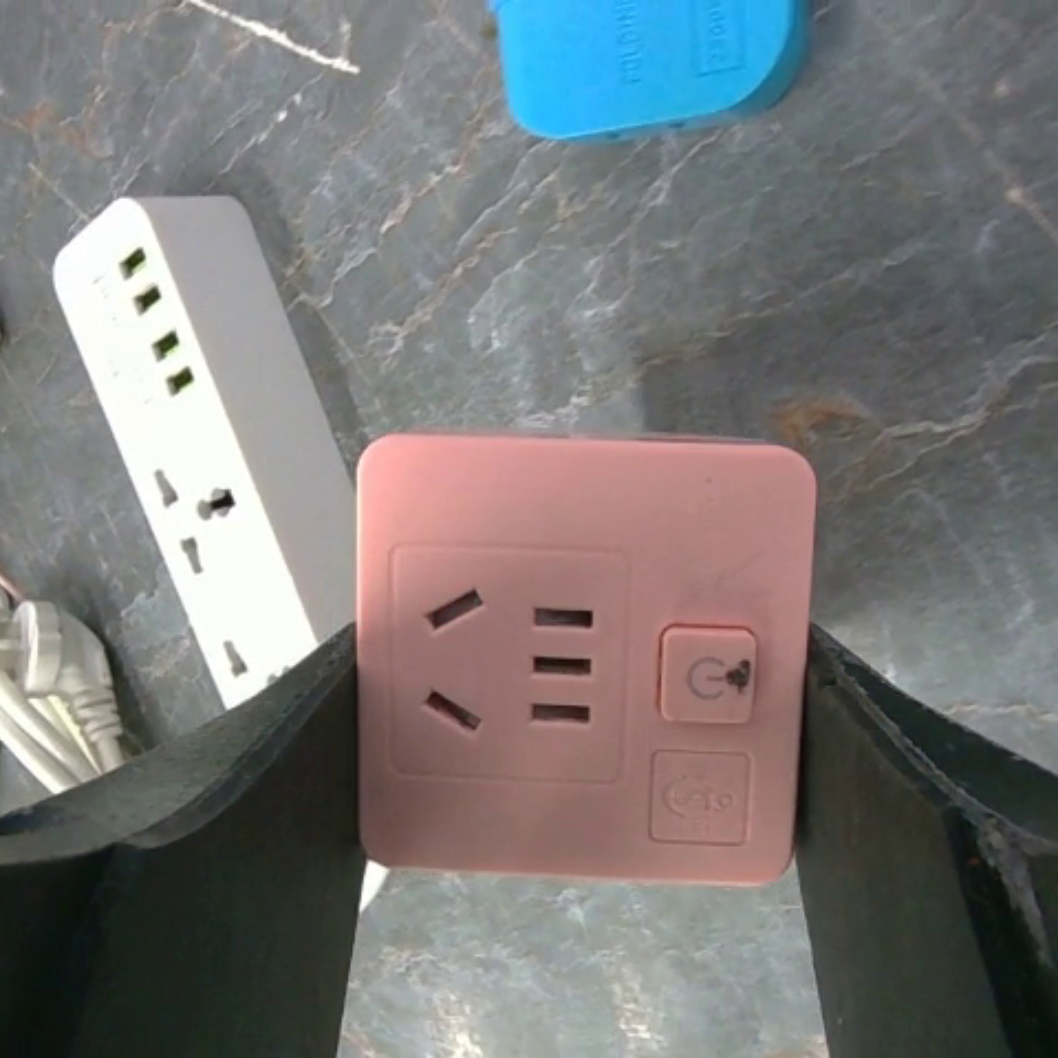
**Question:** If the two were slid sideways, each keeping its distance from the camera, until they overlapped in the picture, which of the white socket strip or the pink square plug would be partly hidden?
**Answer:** the white socket strip

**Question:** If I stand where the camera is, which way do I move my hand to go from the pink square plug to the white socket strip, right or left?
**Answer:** left

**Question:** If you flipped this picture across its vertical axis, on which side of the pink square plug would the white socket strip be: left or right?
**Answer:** right

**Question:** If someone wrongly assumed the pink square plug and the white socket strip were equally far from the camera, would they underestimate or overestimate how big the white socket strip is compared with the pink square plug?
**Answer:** underestimate

